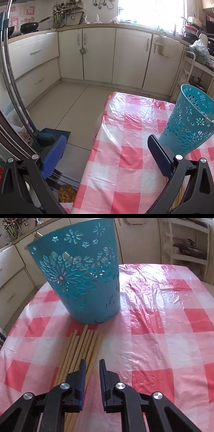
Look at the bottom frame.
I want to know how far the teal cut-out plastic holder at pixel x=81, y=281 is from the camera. 13.6 centimeters.
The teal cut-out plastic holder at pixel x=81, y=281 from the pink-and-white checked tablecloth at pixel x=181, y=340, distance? 16.1 centimeters.
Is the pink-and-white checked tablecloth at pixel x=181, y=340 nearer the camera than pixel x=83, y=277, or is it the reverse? Pixel x=83, y=277.
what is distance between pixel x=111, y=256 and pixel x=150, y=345 12.9 centimeters.
